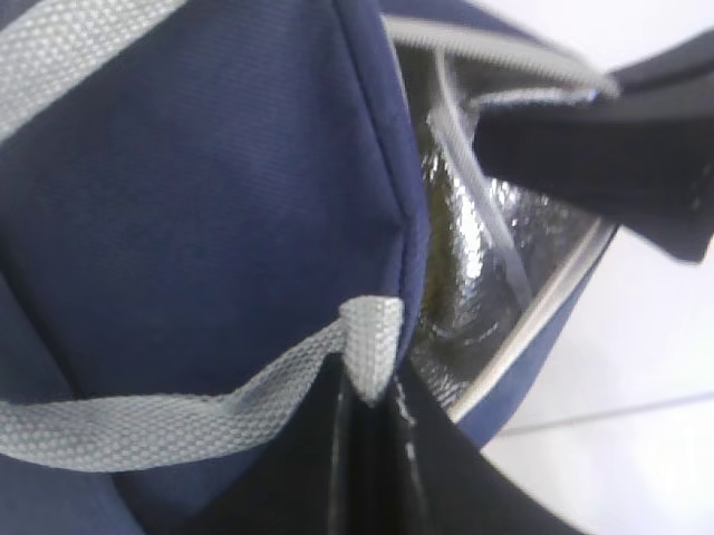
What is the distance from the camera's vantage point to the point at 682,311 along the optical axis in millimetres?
554

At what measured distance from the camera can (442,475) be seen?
7.3 centimetres

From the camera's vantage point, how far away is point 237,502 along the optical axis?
0.067 metres

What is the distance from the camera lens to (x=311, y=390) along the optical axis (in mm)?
100

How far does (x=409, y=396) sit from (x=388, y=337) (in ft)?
0.036

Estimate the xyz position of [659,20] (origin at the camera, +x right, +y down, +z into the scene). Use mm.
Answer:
(246, -186, 449)

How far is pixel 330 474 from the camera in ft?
0.240

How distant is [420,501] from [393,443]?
0.017 meters

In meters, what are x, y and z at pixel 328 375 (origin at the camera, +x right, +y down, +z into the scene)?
(-0.005, 0.024, 0.106)

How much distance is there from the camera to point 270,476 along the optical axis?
0.073 metres

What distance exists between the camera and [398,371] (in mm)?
107

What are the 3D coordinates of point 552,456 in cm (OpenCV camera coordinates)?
(22.7, 24.0, 64.1)

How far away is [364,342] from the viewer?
0.325 ft

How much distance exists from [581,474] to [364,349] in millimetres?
648

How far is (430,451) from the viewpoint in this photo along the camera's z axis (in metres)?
0.079
